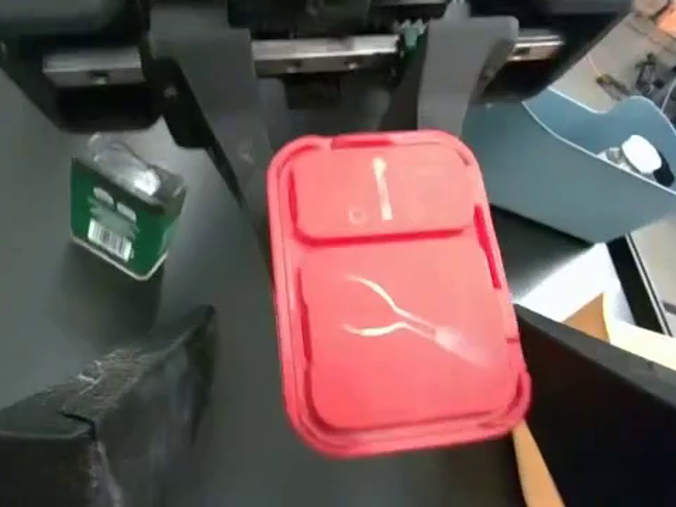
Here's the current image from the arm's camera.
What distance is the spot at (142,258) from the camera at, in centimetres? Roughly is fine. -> 28 cm.
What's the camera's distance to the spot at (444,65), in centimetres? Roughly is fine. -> 13 cm.
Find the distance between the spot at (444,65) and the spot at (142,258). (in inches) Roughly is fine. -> 9 in.
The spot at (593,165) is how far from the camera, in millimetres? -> 439 mm.
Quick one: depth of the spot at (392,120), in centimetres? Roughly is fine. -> 16 cm.
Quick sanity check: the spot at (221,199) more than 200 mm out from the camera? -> Yes.
